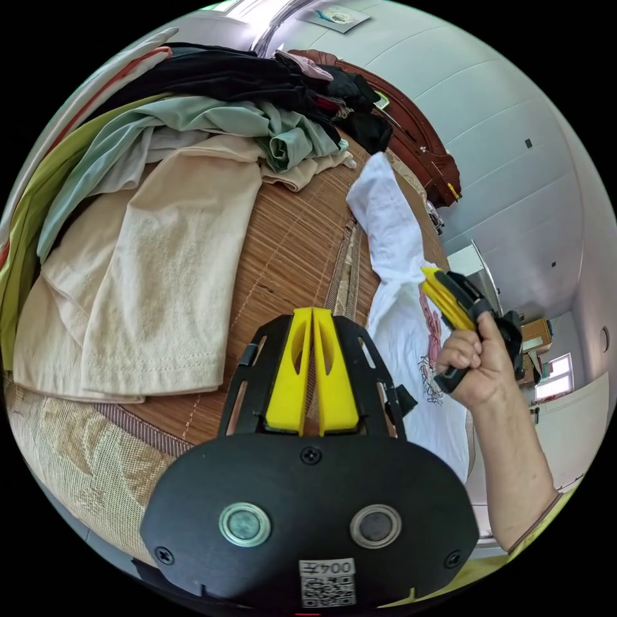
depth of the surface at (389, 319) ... 322 millimetres
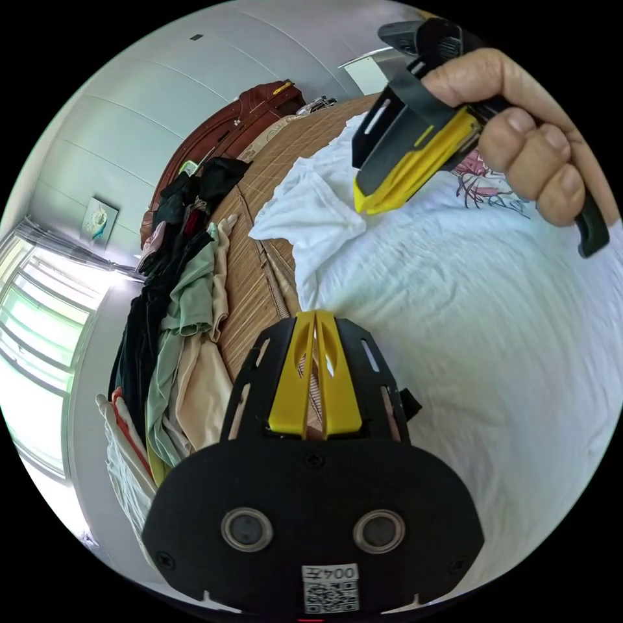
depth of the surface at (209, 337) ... 377 millimetres
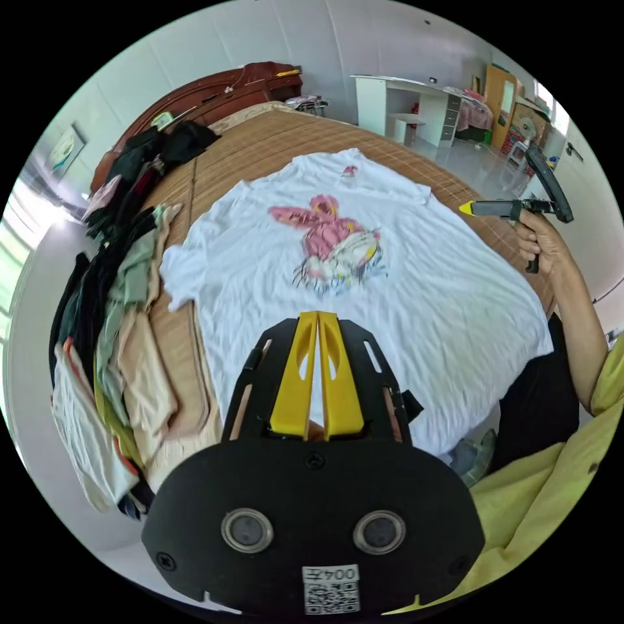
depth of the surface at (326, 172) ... 478 millimetres
